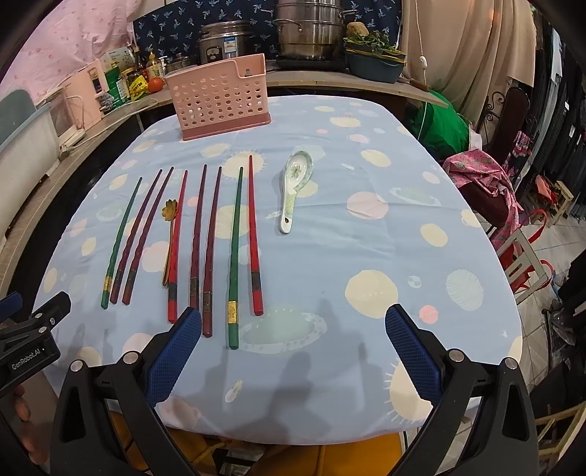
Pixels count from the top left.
The estimated depth of pixel [136, 285] from the camera is 8 in.
Pixel [433, 136] has a depth from the camera of 29 in.
In this image, the depth of pixel [371, 199] is roughly 10 in.
The estimated distance from pixel [371, 199] to pixel [227, 323] is 8 in.
Pixel [329, 198] is more remote from the camera than pixel [227, 323] by 3 in.
The depth of pixel [197, 360] is 6 in.
Pixel [253, 259] has a depth from the camera of 8 in.
